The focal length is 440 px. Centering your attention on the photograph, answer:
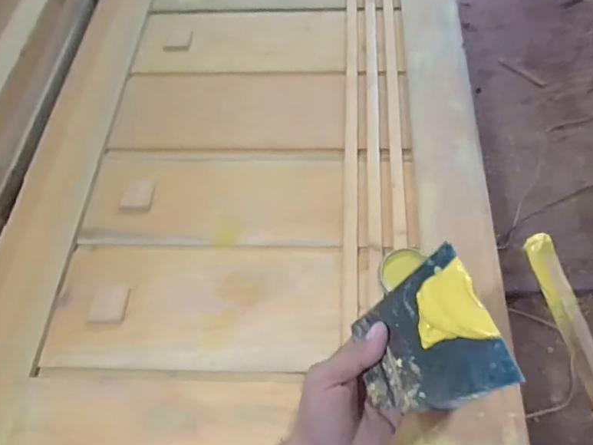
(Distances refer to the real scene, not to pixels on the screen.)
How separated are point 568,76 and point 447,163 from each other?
1.719 m

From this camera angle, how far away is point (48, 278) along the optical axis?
79.2 cm

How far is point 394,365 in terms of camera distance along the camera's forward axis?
34.8cm

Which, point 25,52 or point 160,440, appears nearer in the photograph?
point 160,440

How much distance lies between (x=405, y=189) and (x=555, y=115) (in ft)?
4.902

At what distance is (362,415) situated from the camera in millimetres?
363

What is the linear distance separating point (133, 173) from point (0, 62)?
0.354 metres

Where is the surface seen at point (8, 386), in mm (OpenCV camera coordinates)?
(-439, 252, 713)

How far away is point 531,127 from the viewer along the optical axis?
195.7 centimetres

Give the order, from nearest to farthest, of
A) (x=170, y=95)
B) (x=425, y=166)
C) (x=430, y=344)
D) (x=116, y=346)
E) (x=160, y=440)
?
1. (x=430, y=344)
2. (x=160, y=440)
3. (x=116, y=346)
4. (x=425, y=166)
5. (x=170, y=95)

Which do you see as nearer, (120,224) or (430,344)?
(430,344)

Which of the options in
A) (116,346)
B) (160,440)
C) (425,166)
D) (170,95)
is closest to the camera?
(160,440)

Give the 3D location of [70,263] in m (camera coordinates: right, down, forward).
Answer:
(-0.391, 0.073, 0.811)

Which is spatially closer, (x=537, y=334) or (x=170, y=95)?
(x=170, y=95)

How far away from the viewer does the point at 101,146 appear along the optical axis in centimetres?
92.1

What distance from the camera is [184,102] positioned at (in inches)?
36.32

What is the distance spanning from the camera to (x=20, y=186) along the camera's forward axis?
0.920m

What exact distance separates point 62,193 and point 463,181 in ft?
2.464

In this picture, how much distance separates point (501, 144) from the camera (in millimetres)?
1987

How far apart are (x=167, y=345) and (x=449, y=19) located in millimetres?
926

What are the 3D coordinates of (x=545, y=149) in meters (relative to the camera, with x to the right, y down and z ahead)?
(1.109, -0.323, 1.886)

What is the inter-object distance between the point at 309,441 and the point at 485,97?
2140 millimetres

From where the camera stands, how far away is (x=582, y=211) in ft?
6.053
